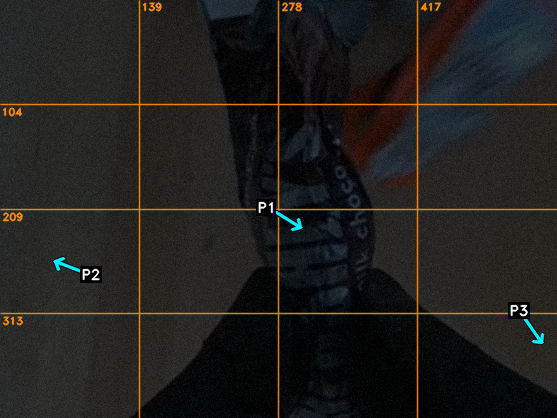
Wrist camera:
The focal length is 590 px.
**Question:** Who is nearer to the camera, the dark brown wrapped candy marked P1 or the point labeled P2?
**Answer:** The dark brown wrapped candy marked P1.

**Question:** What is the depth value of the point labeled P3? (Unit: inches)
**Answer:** ~6.3 inches.

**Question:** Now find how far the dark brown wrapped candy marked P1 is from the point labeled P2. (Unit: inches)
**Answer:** ~4.9 inches.

